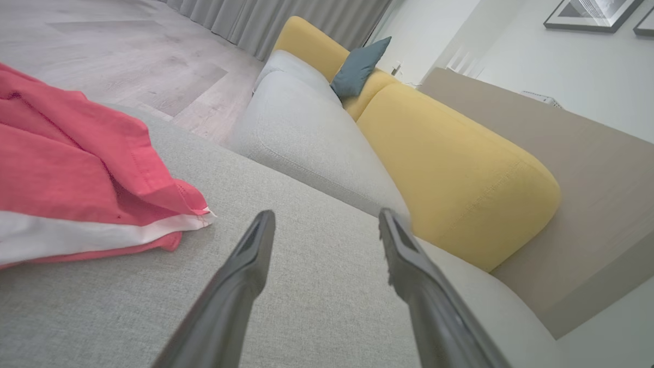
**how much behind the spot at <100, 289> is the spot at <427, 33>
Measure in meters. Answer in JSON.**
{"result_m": 1.96}

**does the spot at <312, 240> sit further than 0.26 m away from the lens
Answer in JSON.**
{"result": true}

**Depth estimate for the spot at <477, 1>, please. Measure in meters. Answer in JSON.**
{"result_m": 1.72}

